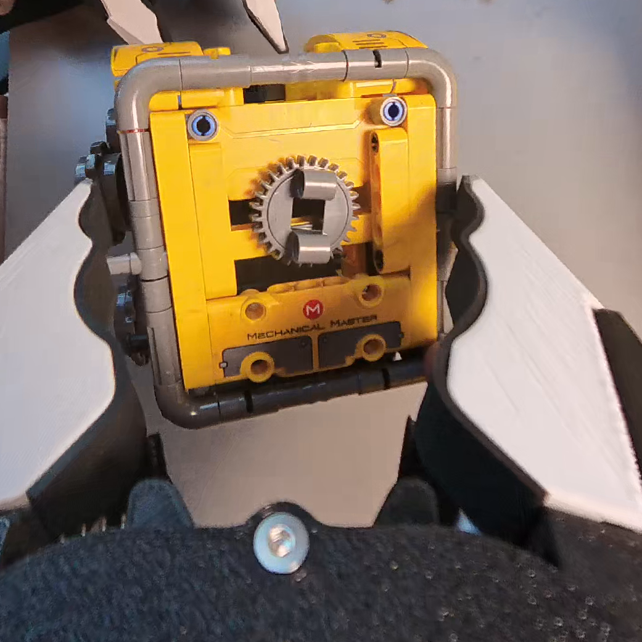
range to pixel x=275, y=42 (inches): 9.1
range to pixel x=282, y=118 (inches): 4.5
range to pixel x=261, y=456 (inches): 10.1
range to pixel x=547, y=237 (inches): 9.1
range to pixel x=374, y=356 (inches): 5.8
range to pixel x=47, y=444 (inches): 2.6
